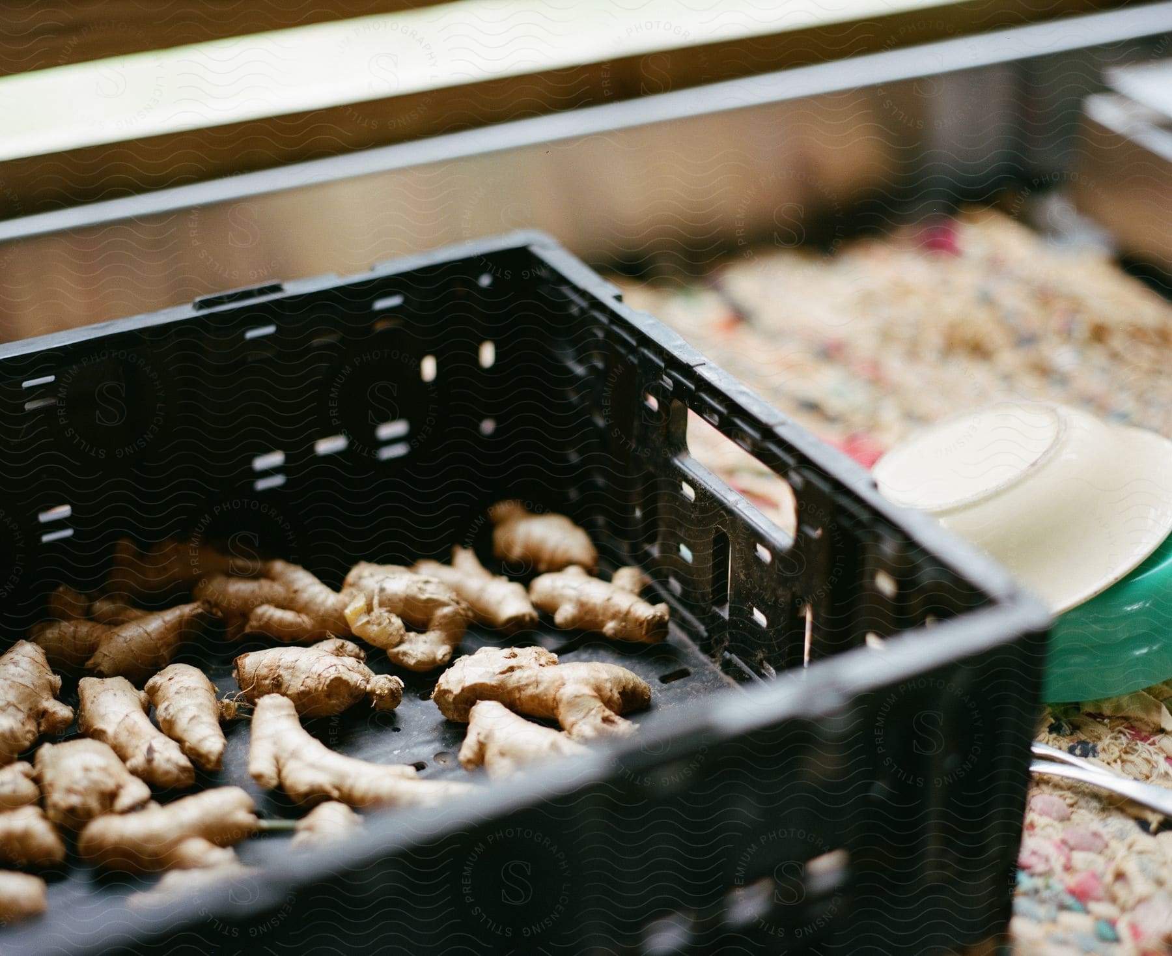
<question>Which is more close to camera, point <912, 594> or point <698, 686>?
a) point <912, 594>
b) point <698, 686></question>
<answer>a) point <912, 594></answer>
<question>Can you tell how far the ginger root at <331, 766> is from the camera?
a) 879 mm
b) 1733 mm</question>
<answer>a) 879 mm</answer>
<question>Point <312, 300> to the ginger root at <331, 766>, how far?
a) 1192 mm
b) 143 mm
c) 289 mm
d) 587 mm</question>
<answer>c) 289 mm</answer>
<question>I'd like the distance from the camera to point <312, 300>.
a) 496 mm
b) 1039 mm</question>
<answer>b) 1039 mm</answer>
